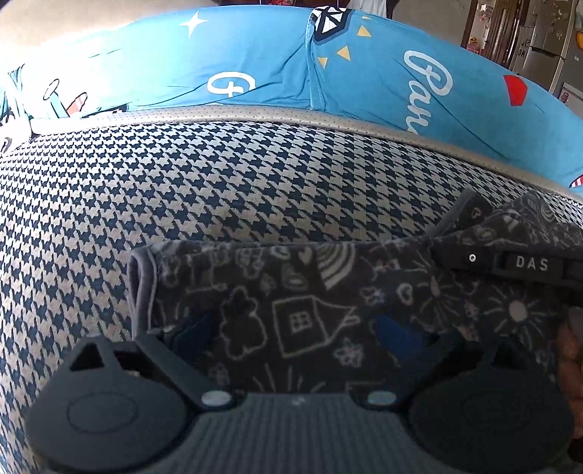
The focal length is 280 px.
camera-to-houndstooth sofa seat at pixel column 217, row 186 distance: 269mm
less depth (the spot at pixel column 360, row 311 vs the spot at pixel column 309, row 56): the spot at pixel column 360, row 311
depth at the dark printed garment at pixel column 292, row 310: 159mm
